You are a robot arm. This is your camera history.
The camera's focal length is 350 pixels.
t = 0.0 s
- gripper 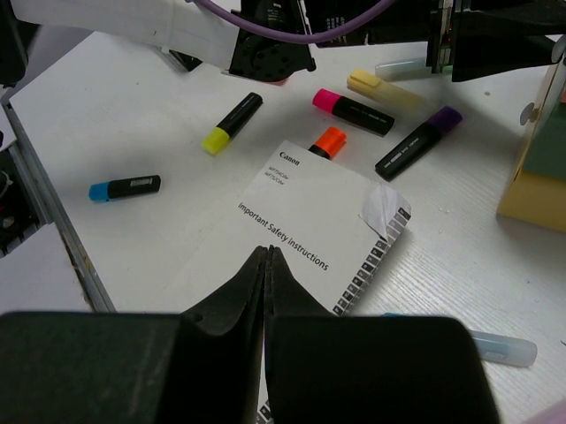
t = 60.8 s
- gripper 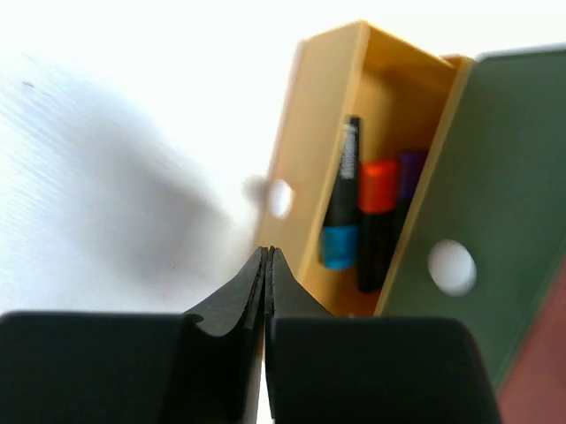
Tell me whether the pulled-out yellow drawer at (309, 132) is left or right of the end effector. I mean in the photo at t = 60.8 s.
From what I can see, right.
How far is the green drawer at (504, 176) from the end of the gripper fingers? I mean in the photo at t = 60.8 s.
4.1 inches, roughly.
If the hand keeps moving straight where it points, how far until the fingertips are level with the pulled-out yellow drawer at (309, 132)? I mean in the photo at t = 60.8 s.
The pulled-out yellow drawer at (309, 132) is 2.7 inches ahead.
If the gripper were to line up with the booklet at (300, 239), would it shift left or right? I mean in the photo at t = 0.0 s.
It's right for the booklet at (300, 239).
